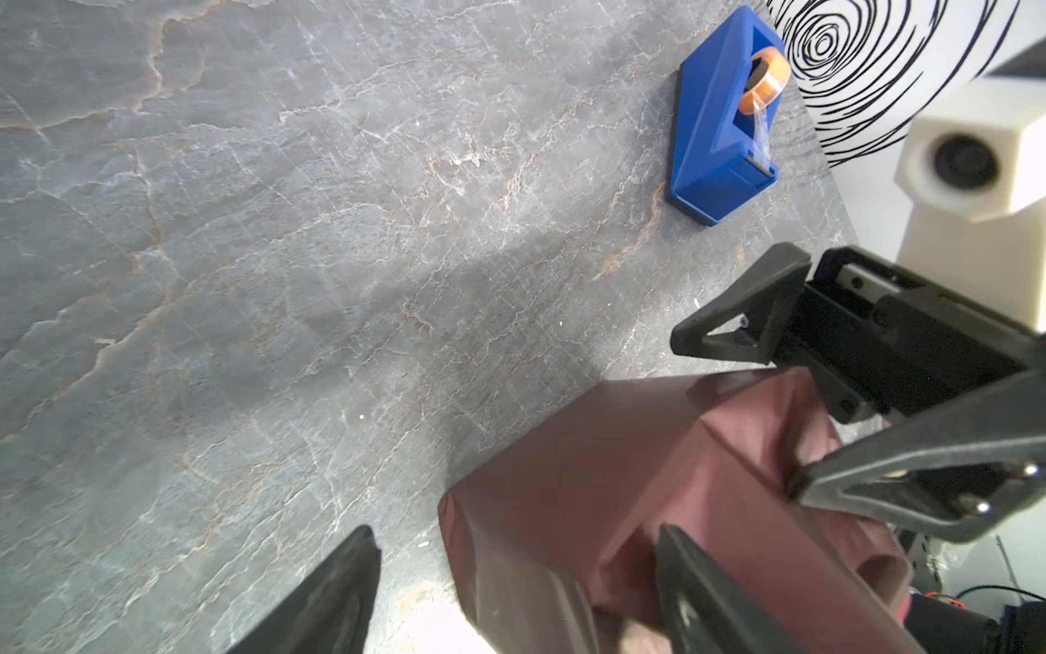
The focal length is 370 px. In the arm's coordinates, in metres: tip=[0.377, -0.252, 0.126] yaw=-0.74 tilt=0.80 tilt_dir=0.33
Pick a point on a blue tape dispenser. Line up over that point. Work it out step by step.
Blue tape dispenser: at (719, 120)
Going straight down, the gripper lands at: (422, 473)
Error right in the image ≈ 0.212 m
Error up in the image ≈ 0.247 m
Image right, in the arm's axes = (cos(yaw), sin(yaw)) = (cos(-0.74), sin(-0.74)) = (0.738, -0.674)
Image up, in the arm's axes = (-sin(yaw), cos(yaw)) = (0.674, 0.738)
Move = error right × image right + error up × image up = 0.212 × (0.738, -0.674) + 0.247 × (0.674, 0.738) = (0.323, 0.039) m
Target = tip + move = (0.377, -0.252) + (0.323, 0.039) = (0.700, -0.213) m
Distance to move = √(0.323² + 0.039²) = 0.325 m
Lined up to begin with (within 0.02 m)? 0.325 ≥ 0.02, so no
